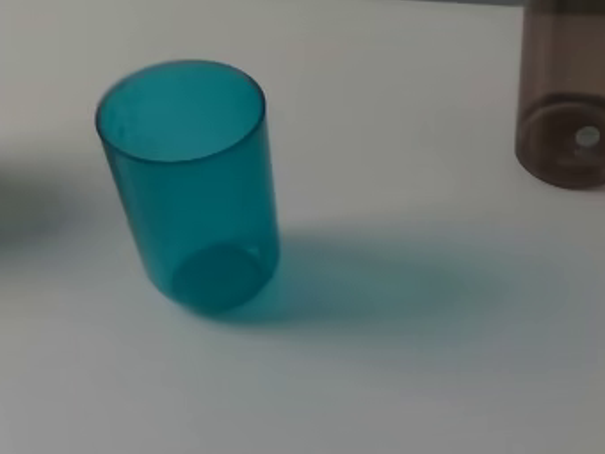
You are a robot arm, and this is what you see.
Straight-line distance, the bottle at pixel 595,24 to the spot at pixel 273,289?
The 3D distance between the bottle at pixel 595,24 and the spot at pixel 273,289 comes to 7.6 in.
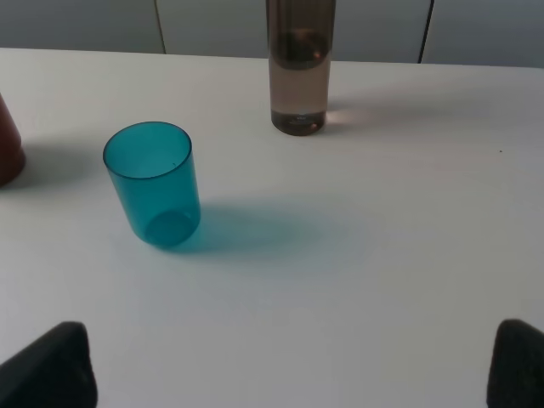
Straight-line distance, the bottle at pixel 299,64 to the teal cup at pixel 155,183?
The 3D distance between the bottle at pixel 299,64 and the teal cup at pixel 155,183 comes to 8.0 in.
